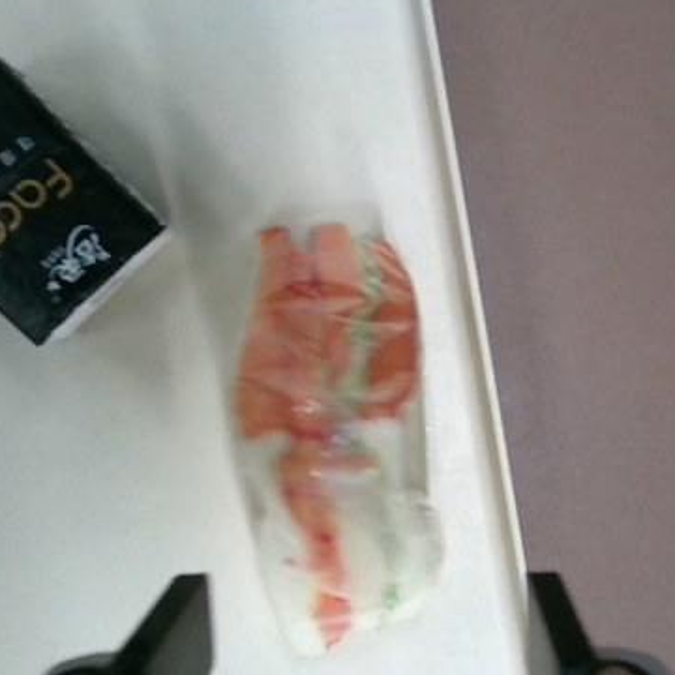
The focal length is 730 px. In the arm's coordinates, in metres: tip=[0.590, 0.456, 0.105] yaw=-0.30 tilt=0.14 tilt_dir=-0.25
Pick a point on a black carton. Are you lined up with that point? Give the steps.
Black carton: pixel (8, 197)
Going straight down, the gripper lands at: (355, 483)
Gap right in the image ≈ -0.098 m
Gap up in the image ≈ 0.092 m
Image right, in the arm's axes = (cos(yaw), sin(yaw)) = (cos(-0.30), sin(-0.30)) = (0.955, -0.296)
Image up, in the arm's axes = (-sin(yaw), cos(yaw)) = (0.296, 0.955)
Move = gap right × image right + gap up × image up = -0.098 × (0.955, -0.296) + 0.092 × (0.296, 0.955) = (-0.066, 0.117) m
New position = tip + move = (0.590, 0.456) + (-0.066, 0.117) = (0.524, 0.573) m
Distance to move = √((-0.066)² + 0.117²) = 0.134 m
Lined up (within 0.02 m)? 0.134 ≥ 0.02, so no
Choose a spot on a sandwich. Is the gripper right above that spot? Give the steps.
Sandwich: pixel (332, 435)
Going straight down, the gripper lands at: (355, 483)
Gap right in the image ≈ -0.006 m
Gap up in the image ≈ 0.016 m
Image right, in the arm's axes = (cos(yaw), sin(yaw)) = (cos(-0.30), sin(-0.30)) = (0.955, -0.296)
Image up, in the arm's axes = (-sin(yaw), cos(yaw)) = (0.296, 0.955)
Move = gap right × image right + gap up × image up = -0.006 × (0.955, -0.296) + 0.016 × (0.296, 0.955) = (-0.001, 0.017) m
New position = tip + move = (0.590, 0.456) + (-0.001, 0.017) = (0.589, 0.473) m
Distance to move = √((-0.001)² + 0.017²) = 0.017 m
Lined up (within 0.02 m)? 0.017 < 0.02, so yes
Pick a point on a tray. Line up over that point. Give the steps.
Tray: pixel (92, 514)
Going straight down, the gripper lands at: (355, 483)
Gap right in the image ≈ -0.091 m
Gap up in the image ≈ -0.014 m
Image right, in the arm's axes = (cos(yaw), sin(yaw)) = (cos(-0.30), sin(-0.30)) = (0.955, -0.296)
Image up, in the arm's axes = (-sin(yaw), cos(yaw)) = (0.296, 0.955)
Move = gap right × image right + gap up × image up = -0.091 × (0.955, -0.296) + (-0.014) × (0.296, 0.955) = (-0.091, 0.014) m
New position = tip + move = (0.590, 0.456) + (-0.091, 0.014) = (0.499, 0.470) m
Distance to move = √((-0.091)² + 0.014²) = 0.092 m
Already lined up (within 0.02 m)? 0.092 ≥ 0.02, so no
